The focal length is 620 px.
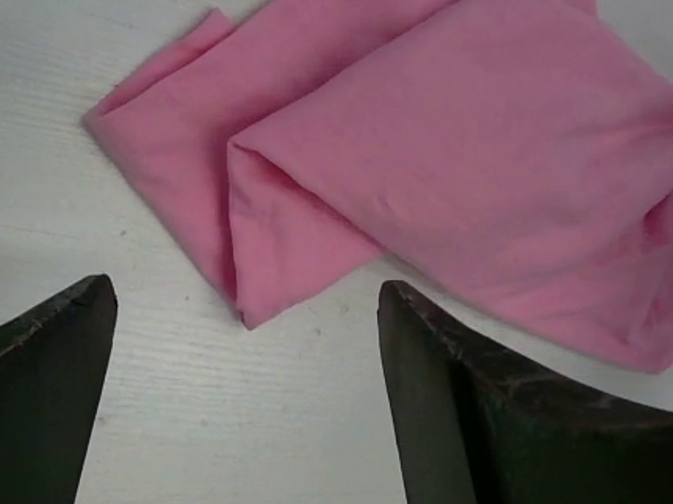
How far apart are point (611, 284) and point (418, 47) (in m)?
0.238

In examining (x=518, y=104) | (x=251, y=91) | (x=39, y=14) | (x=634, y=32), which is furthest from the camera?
(x=634, y=32)

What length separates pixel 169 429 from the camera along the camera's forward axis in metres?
0.313

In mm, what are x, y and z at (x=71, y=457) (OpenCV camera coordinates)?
(-52, 41, 117)

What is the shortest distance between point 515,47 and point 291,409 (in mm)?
240

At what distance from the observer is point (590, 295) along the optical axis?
1.498 feet

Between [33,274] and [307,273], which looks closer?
[33,274]

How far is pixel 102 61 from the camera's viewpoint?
10.60 inches

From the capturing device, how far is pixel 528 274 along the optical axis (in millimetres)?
405

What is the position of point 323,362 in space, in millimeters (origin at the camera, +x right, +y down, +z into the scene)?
(-8, 63, 354)

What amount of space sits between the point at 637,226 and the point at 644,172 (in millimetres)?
52

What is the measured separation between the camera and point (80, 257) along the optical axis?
27.8 cm

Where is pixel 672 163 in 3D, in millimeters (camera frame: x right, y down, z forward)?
(215, -57, 418)

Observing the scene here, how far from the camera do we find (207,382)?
1.050 feet

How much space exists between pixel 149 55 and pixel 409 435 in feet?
0.753

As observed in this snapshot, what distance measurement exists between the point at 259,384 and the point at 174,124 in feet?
0.480

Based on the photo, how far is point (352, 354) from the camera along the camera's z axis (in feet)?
1.193

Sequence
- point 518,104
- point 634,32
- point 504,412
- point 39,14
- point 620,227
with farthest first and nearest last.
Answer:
point 634,32 > point 620,227 > point 518,104 > point 39,14 > point 504,412

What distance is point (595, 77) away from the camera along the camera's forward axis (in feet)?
1.272

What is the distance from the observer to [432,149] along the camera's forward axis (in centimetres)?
33.4

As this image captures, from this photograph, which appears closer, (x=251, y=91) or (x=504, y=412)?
(x=504, y=412)

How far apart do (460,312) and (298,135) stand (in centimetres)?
17.6

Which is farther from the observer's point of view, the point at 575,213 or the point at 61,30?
the point at 575,213
